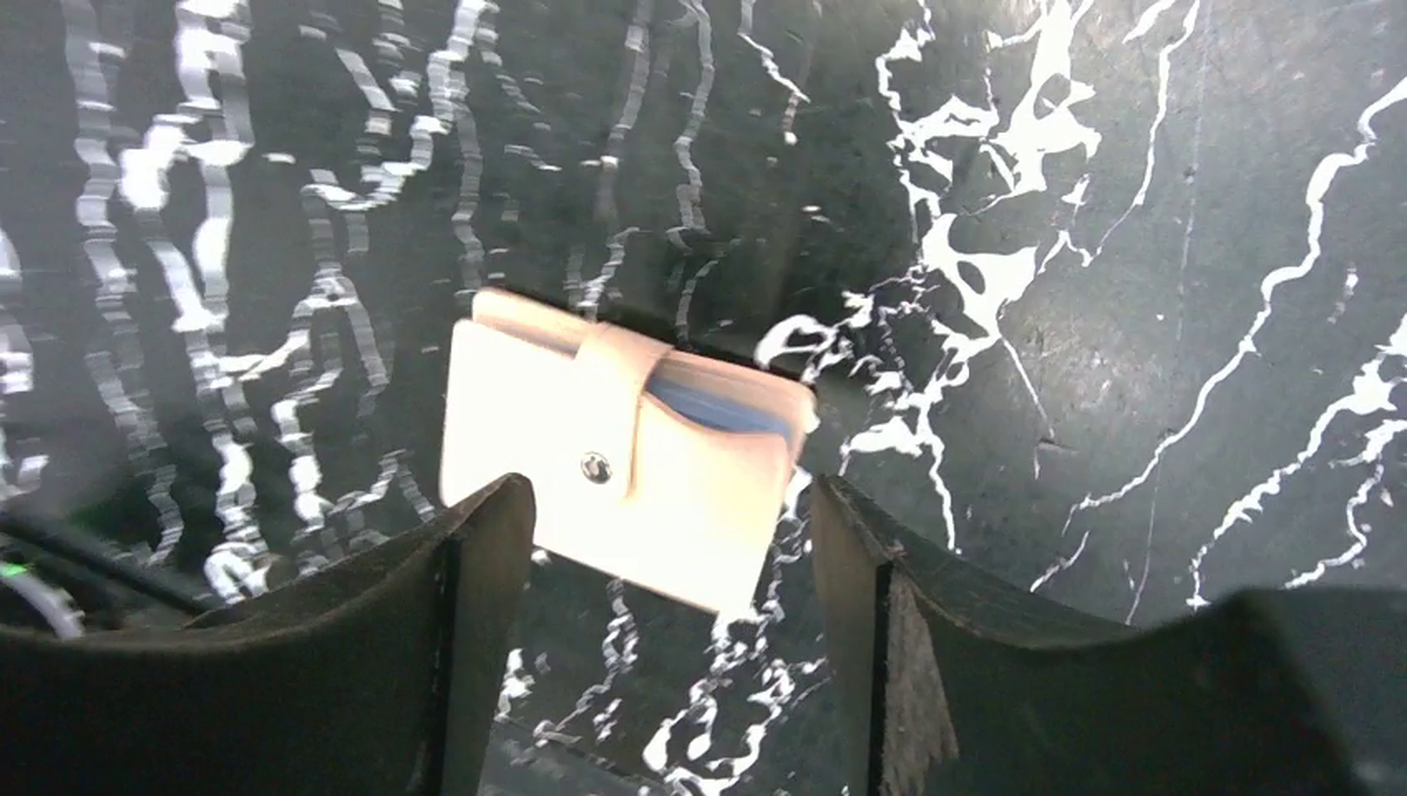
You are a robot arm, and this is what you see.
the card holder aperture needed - 0.11 metres
